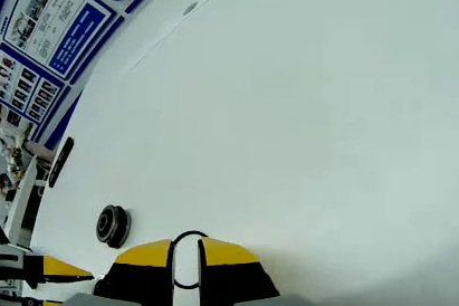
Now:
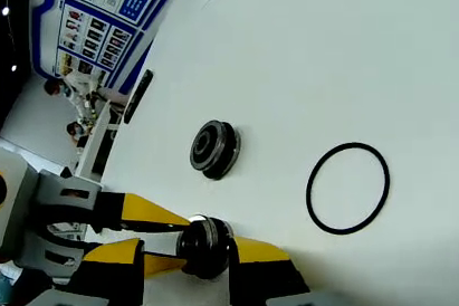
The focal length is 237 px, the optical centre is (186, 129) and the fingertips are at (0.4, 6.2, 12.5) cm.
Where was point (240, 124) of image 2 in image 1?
[130, 206]
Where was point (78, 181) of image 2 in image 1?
[8, 248]
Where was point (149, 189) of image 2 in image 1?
[65, 250]
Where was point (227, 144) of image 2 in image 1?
[119, 223]
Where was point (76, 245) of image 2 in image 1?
[14, 299]
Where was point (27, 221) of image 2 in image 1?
out of view
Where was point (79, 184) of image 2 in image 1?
[10, 250]
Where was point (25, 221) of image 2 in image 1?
out of view
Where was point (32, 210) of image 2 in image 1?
out of view
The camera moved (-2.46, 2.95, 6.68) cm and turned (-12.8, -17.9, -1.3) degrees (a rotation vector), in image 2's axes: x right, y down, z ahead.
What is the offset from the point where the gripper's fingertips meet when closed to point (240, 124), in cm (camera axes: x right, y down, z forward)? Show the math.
Match in image 1: (130, 206)
Lens distortion: too large to triangulate
Depth ≈ 18.4 cm
Right of the camera = (x - centre x) · depth / focal length = (240 - 186) · 18.4 / 237 = 4.2 cm
Down from the camera = (y - centre y) · depth / focal length = (124 - 129) · 18.4 / 237 = -0.4 cm
From the fingertips = (right, down, depth) - fingertips = (4.2, -0.4, 18.4) - (0.4, 6.2, 12.5) = (3.8, -6.6, 5.9) cm
Would closing now pinch that exact spot? no
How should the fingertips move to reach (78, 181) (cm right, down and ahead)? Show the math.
Match in image 1: (8, 248)
Lens distortion: too large to triangulate
Depth ≈ 16.6 cm
Right of the camera ≈ -8.3 cm
Down from the camera ≈ 4.0 cm
From the fingertips = (right, down, depth) - fingertips = (-8.3, 4.0, 16.6) - (0.4, 6.2, 12.5) = (-8.7, -2.2, 4.1) cm
Would closing now pinch that exact spot? no
